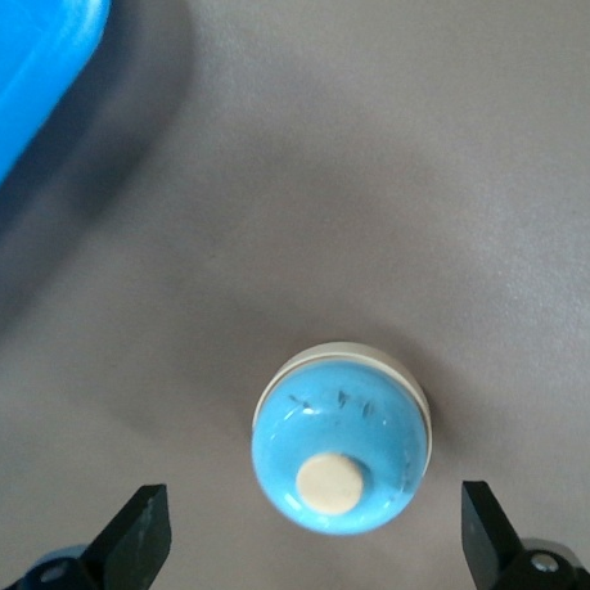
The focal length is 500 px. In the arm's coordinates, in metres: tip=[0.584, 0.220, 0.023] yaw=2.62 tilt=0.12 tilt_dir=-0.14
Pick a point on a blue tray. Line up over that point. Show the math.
Blue tray: pixel (8, 57)
Going straight down, the gripper lands at: (314, 491)
Gap right in the picture ≈ -0.108 m
Gap up in the picture ≈ 0.146 m
Picture right, in the arm's axes = (cos(yaw), sin(yaw)) = (cos(2.62), sin(2.62)) = (-0.867, 0.498)
Picture up, in the arm's axes = (-sin(yaw), cos(yaw)) = (-0.498, -0.867)
Move = gap right × picture right + gap up × picture up = -0.108 × (-0.867, 0.498) + 0.146 × (-0.498, -0.867) = (0.021, -0.180) m
Goal = tip + move = (0.584, 0.220) + (0.021, -0.180) = (0.605, 0.040) m
Length of the move = √(0.021² + (-0.180)²) = 0.181 m
Lined up already (within 0.02 m)? 0.181 ≥ 0.02, so no
